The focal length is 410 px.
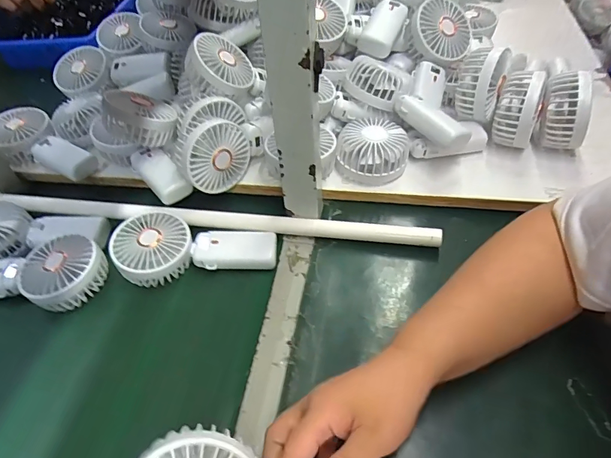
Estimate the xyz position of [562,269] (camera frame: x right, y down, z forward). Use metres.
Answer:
(0.209, 0.033, 0.346)

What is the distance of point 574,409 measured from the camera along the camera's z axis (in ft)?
1.157

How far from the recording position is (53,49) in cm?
78.2

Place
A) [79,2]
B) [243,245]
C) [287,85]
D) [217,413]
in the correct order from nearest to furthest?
[287,85] → [243,245] → [217,413] → [79,2]

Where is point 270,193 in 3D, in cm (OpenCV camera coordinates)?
(-4.6, -4.5, 52.5)

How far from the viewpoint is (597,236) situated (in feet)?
1.030

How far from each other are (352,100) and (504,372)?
0.353m

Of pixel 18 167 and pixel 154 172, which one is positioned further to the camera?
pixel 18 167

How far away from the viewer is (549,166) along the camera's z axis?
513mm

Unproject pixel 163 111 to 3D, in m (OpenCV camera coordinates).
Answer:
(-0.177, -0.147, 0.503)

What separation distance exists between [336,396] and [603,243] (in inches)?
8.75

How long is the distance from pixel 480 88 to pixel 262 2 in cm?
31.1

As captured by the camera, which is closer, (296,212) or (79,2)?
(296,212)

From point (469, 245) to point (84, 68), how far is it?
606mm

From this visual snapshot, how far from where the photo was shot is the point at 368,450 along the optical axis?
0.881ft

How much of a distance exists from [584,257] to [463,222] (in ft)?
0.559

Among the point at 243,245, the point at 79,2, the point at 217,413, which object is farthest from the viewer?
the point at 79,2

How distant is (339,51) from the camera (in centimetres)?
60.0

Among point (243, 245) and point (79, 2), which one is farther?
point (79, 2)

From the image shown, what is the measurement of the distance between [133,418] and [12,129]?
1.404 ft

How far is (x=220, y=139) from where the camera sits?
0.471 metres

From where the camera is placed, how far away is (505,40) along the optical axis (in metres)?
0.719

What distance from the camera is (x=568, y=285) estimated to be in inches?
13.75
